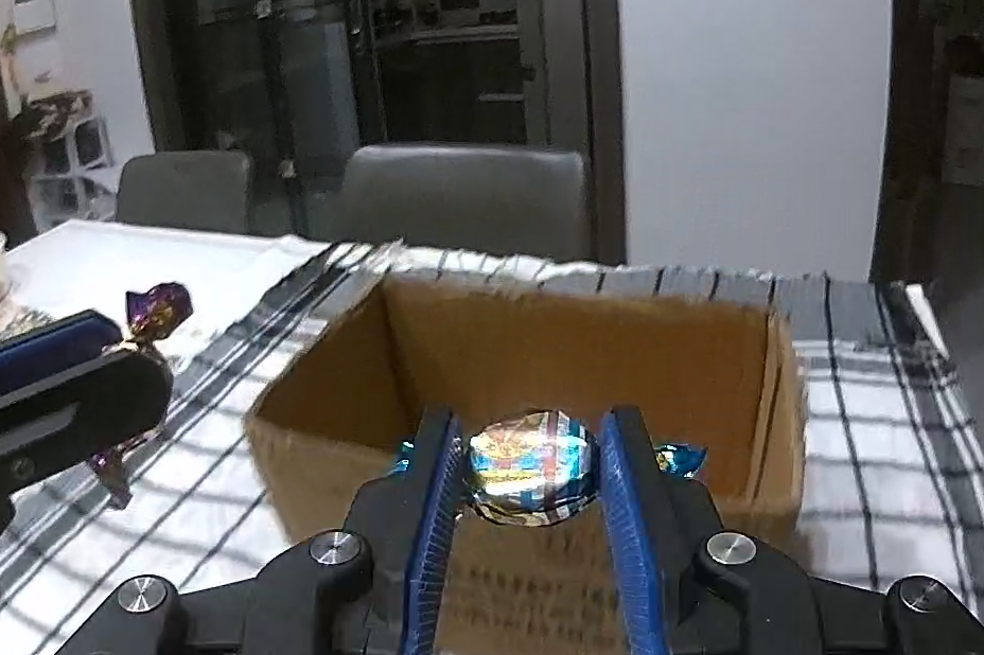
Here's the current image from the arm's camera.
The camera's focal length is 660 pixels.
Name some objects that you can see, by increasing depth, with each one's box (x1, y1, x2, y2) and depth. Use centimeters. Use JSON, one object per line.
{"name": "gray chair", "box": [340, 143, 592, 260], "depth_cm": 82.4}
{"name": "gray chair", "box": [116, 151, 251, 233], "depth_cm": 96.2}

